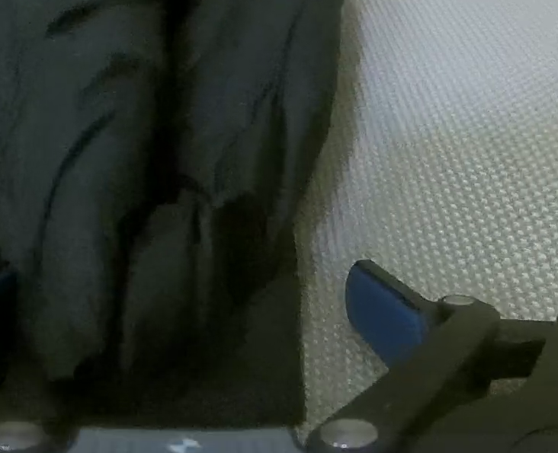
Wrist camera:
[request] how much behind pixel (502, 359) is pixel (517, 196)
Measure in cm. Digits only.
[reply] 8.3
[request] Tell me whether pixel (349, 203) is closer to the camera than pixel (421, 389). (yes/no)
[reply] No.
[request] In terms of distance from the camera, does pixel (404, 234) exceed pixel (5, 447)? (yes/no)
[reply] Yes.
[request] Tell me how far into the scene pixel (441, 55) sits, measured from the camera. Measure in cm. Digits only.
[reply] 23.0
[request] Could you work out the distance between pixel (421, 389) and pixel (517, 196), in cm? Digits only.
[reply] 11.6
